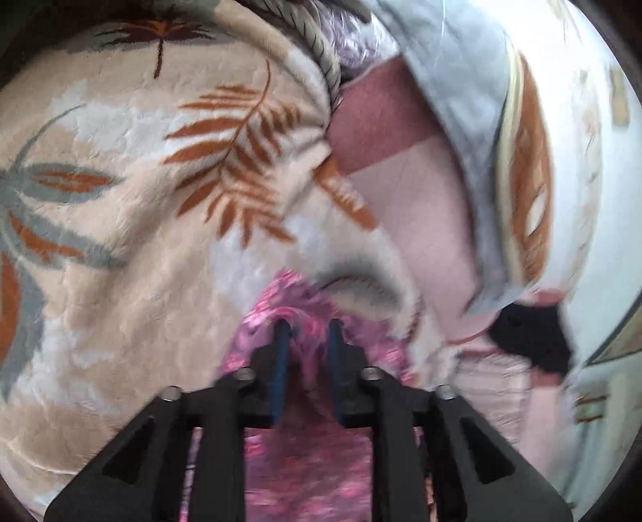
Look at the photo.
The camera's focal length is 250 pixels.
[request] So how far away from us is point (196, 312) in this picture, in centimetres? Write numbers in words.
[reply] Twelve centimetres
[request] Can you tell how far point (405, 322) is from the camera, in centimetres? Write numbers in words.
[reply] Thirty-seven centimetres
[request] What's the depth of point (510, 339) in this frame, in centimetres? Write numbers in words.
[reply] Fifty-seven centimetres
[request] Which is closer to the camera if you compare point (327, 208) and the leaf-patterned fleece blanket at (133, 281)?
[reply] The leaf-patterned fleece blanket at (133, 281)
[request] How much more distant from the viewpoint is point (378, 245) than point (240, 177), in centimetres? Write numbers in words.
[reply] Seventeen centimetres
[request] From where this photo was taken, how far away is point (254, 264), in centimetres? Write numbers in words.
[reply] Sixteen centimetres
